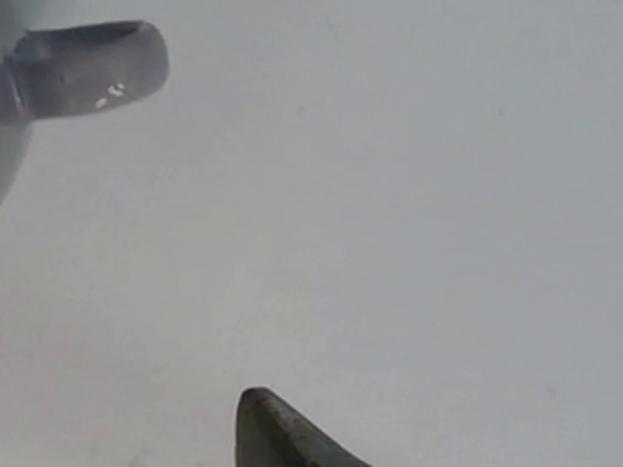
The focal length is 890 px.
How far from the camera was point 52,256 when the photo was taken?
0.264 metres

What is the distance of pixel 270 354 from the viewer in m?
0.281

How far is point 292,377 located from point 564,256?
8.5 centimetres

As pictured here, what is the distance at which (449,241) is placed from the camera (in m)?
0.269

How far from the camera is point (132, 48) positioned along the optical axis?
179mm

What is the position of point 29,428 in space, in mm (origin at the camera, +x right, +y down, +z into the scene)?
(-95, 67, 287)

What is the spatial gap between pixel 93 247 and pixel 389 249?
87 millimetres

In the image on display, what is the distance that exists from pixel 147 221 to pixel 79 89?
0.088 metres

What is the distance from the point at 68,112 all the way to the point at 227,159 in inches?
3.19

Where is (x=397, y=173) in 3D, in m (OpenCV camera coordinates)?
(0.022, -0.016, 0.261)

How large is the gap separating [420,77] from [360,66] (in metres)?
0.016

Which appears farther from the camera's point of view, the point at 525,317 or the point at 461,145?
the point at 525,317

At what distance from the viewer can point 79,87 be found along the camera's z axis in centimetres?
17.7

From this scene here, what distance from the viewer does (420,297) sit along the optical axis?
0.275m

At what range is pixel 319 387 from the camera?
0.285 m

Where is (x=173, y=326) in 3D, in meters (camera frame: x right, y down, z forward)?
(-0.043, 0.029, 0.275)

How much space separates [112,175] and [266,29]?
0.060 metres

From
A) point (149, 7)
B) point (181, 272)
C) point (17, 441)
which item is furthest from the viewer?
point (17, 441)

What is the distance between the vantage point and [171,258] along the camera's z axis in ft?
0.875

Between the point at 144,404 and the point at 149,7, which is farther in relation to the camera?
the point at 144,404

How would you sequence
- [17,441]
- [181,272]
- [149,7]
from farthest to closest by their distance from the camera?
[17,441]
[181,272]
[149,7]

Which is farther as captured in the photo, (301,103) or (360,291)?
(360,291)

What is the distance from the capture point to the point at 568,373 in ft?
0.941
